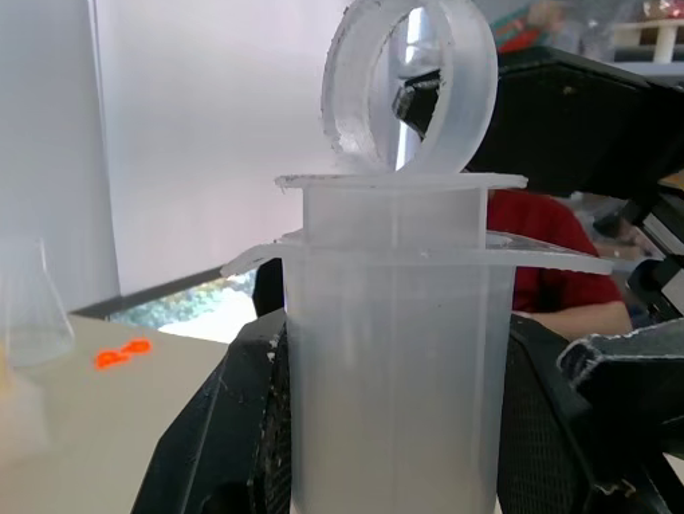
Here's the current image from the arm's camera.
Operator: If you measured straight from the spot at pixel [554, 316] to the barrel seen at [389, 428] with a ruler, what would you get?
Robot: 90.4 cm
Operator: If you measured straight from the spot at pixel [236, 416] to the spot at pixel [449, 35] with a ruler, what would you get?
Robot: 5.8 cm
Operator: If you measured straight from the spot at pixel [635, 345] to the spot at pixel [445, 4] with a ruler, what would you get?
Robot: 5.1 cm
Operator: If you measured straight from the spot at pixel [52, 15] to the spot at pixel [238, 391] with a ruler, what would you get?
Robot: 92.8 cm
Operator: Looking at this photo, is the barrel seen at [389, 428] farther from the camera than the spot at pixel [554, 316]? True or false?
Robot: False
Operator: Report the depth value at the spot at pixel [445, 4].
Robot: 7.4 cm
